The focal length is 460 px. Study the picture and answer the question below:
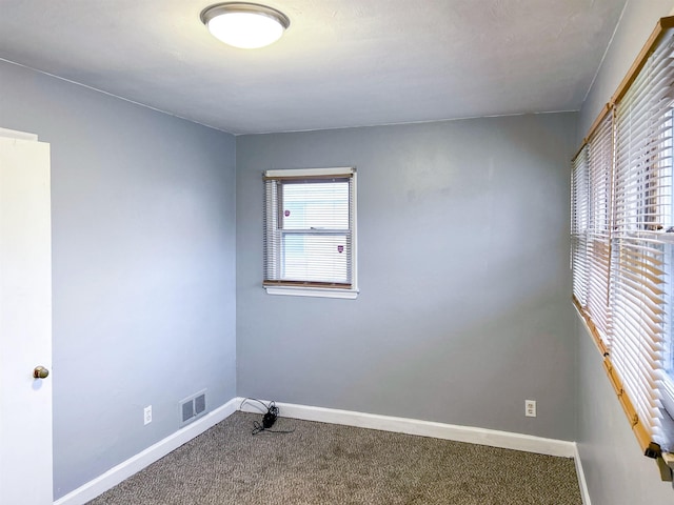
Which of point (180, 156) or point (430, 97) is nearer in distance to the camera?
point (430, 97)

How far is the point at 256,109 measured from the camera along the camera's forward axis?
313cm

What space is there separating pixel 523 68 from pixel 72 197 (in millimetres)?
2494

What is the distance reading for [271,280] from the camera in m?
3.93

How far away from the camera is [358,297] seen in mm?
3688

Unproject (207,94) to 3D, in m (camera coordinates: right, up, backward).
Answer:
(-0.77, 0.95, -2.77)

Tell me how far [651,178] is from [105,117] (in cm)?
275

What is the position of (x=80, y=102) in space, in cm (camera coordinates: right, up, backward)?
(-144, 84, -260)

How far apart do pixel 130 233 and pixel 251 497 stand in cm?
178

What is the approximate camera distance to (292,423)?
3779mm

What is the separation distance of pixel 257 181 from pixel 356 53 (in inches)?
79.6

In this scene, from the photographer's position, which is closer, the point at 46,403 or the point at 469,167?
the point at 46,403

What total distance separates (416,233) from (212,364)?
1.96 m

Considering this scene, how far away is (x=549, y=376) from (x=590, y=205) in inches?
56.6

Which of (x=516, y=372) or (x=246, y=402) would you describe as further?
(x=246, y=402)

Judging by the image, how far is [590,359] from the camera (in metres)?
2.50

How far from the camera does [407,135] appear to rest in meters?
3.51

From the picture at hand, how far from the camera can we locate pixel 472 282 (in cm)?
339

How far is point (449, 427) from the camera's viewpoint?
3.47 meters

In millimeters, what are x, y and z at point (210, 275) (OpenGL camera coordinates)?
(-1024, -183, -3730)

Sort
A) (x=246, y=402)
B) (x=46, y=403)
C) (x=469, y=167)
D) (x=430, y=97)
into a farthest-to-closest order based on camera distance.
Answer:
(x=246, y=402) → (x=469, y=167) → (x=430, y=97) → (x=46, y=403)

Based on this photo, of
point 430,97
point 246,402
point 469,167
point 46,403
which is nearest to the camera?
point 46,403

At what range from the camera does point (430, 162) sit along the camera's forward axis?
136 inches
